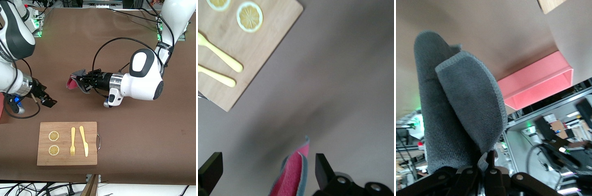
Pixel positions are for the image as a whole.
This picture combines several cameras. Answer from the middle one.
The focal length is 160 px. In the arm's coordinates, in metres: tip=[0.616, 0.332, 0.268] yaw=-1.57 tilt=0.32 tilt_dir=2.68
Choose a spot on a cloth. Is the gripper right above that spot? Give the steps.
Cloth: pixel (293, 173)
Where the gripper would land: (290, 81)
Gap right in the picture ≈ 0.023 m
Gap up in the picture ≈ -0.055 m
Picture right, in the arm's axes = (cos(yaw), sin(yaw)) = (cos(-1.57), sin(-1.57)) = (0.001, -1.000)
Picture up, in the arm's axes = (-sin(yaw), cos(yaw)) = (1.000, 0.001)
Move = gap right × picture right + gap up × picture up = 0.023 × (0.001, -1.000) + (-0.055) × (1.000, 0.001) = (-0.055, -0.023) m
Goal = tip + move = (0.616, 0.332) + (-0.055, -0.023) = (0.561, 0.309) m
Length of the move = √((-0.055)² + (-0.023)²) = 0.060 m
Lined up (within 0.02 m)? 0.060 ≥ 0.02, so no
